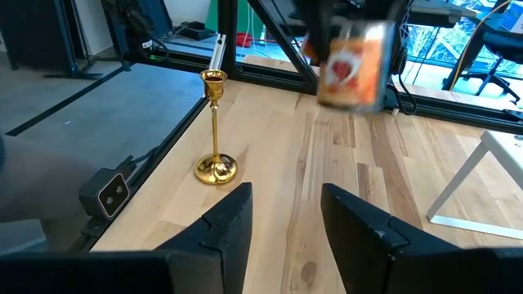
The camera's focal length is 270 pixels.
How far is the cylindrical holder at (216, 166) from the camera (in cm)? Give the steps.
Real size ≈ 16.6 cm
Edges: (216, 69), (216, 184)
Size in the image = 184 - 69 = 115 px
Distance = focal length · real size / size in the image = 270 · 16.6 / 115 = 39.0 cm
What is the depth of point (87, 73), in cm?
229.8
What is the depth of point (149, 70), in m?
2.430
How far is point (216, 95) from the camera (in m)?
0.325
